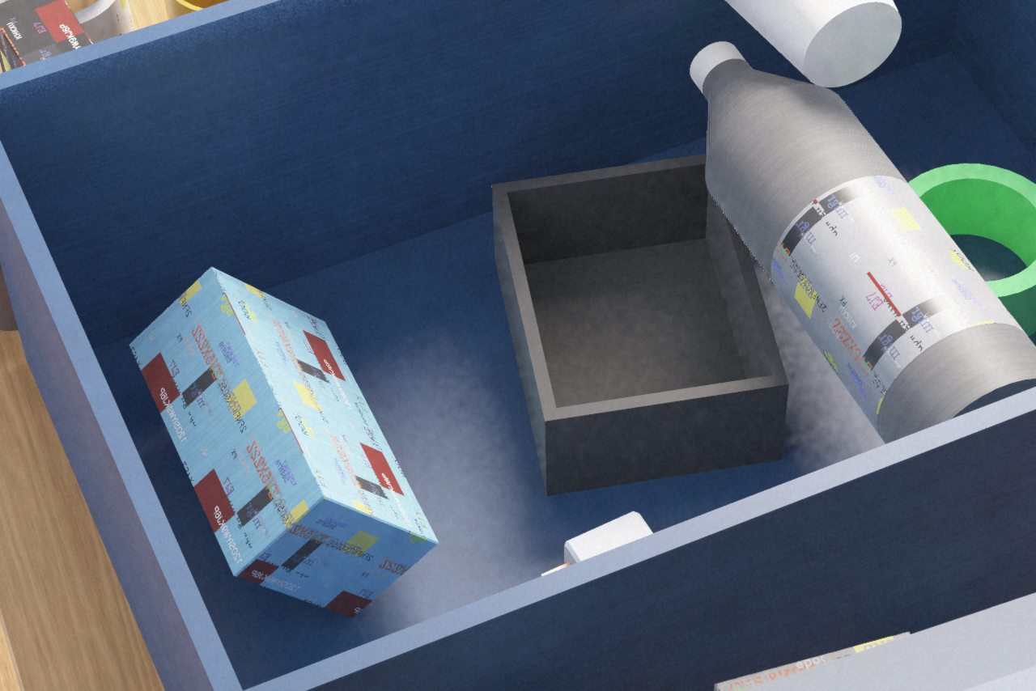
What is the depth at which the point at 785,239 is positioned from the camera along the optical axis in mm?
1378

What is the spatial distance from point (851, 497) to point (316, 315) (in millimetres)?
434

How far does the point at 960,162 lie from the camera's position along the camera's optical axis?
1.58m

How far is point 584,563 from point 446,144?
41.7 cm

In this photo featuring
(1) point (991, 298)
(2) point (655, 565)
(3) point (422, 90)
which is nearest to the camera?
(2) point (655, 565)

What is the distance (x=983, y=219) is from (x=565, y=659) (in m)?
0.48

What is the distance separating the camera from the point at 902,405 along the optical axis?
1301 mm

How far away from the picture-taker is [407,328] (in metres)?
1.52

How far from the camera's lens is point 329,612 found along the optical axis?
1399 mm

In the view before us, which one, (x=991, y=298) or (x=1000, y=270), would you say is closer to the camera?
(x=991, y=298)

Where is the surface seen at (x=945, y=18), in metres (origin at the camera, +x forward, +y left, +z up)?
(1.615, -0.258, 0.197)

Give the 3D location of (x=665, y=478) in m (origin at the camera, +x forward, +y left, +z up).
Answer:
(1.447, -0.080, -0.072)

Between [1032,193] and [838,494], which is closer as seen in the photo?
[838,494]

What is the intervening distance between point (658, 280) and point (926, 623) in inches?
11.99

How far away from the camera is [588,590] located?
45.40 inches

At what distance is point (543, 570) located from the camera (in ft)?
4.63

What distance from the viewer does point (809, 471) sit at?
144.8 cm
